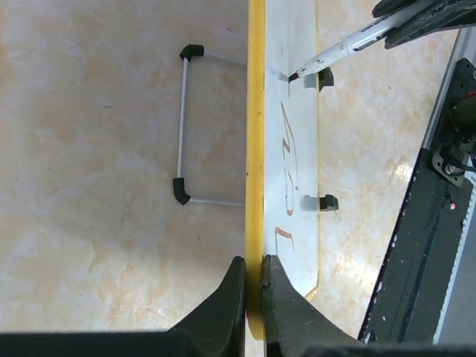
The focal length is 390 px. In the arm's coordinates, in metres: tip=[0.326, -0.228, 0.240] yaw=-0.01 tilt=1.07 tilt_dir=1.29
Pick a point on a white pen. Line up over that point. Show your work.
White pen: pixel (360, 39)
Where the gripper would land: (147, 267)
Offset right in the image ≈ 0.068 m
Offset up in the image ≈ 0.120 m
Image right, in the arm's axes = (cos(yaw), sin(yaw)) = (cos(-0.01), sin(-0.01)) = (1.000, -0.010)
Image up, in the arm's axes = (-sin(yaw), cos(yaw)) = (0.010, 1.000)
Move = offset right · image right + offset up · image up = 0.068 · (1.000, -0.010) + 0.120 · (0.010, 1.000) = (0.069, 0.119) m
New position = tip + move = (0.326, -0.228) + (0.069, 0.119) = (0.395, -0.109) m
Length of the move = √(0.069² + 0.119²) = 0.138 m
Already lined up (within 0.02 m)? 0.138 ≥ 0.02, so no
